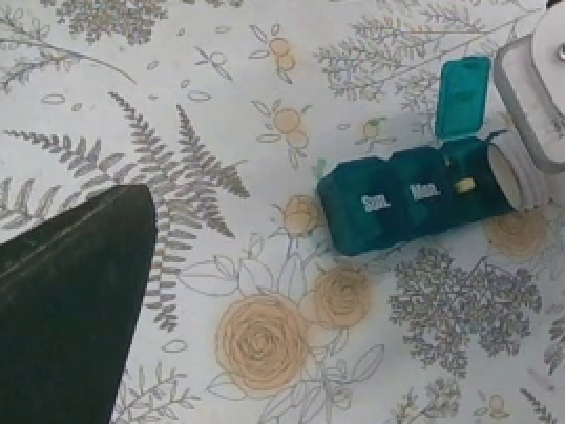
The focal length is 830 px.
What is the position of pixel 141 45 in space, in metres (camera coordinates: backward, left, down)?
(-0.359, 0.060, -0.072)

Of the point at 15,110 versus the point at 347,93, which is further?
the point at 347,93

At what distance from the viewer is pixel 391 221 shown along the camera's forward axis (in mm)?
356

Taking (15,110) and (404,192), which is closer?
(15,110)

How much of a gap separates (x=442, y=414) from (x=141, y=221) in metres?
0.254

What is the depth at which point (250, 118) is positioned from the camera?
0.370 meters

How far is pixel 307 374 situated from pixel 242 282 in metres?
0.047

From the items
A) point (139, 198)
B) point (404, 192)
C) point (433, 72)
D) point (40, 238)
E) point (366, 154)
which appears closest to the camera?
point (40, 238)

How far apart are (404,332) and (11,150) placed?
0.591 feet

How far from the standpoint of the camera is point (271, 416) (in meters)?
0.342

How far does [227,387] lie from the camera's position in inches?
13.35

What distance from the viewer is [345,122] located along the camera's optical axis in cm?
38.7

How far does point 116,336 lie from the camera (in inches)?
5.49

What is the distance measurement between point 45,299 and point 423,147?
281 mm

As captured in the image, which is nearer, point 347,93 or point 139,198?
point 139,198

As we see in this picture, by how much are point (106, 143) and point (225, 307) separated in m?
0.082

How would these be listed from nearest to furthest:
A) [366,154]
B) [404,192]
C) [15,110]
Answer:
1. [15,110]
2. [404,192]
3. [366,154]

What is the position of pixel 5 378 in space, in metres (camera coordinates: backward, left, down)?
(-0.104, 0.032, 0.019)

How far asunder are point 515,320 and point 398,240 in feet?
0.277

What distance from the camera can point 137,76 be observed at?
0.355m

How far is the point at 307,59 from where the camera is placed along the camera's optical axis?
0.388m

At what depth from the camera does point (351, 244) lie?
13.84 inches

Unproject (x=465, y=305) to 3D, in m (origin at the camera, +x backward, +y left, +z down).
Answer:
(-0.387, -0.086, 0.044)
